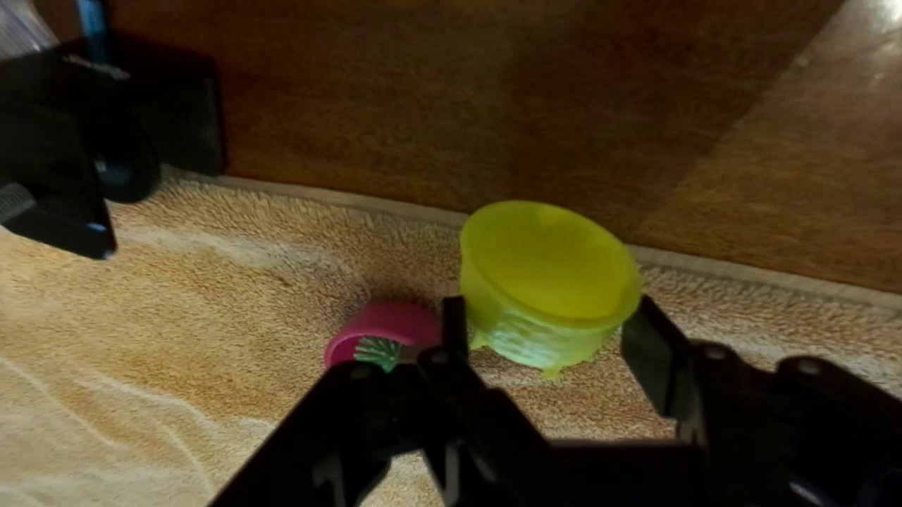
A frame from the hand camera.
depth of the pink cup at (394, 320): 238 millimeters.
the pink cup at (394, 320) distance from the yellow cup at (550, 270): 105 millimeters.
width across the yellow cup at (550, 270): 50 millimeters.
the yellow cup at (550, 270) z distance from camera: 152 millimeters.
